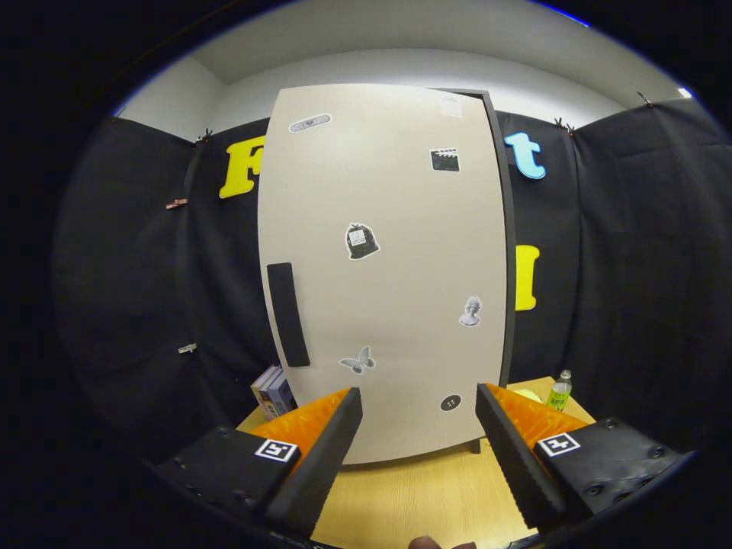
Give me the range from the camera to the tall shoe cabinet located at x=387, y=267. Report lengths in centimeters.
34.1 cm
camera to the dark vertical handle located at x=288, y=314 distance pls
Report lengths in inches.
12.6 in
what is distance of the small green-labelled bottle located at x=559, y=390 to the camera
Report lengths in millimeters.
477 mm
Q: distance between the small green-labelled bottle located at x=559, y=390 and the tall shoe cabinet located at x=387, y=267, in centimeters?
65.4 cm
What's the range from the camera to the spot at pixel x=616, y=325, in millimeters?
648 mm
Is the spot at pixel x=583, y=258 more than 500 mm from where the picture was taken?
yes
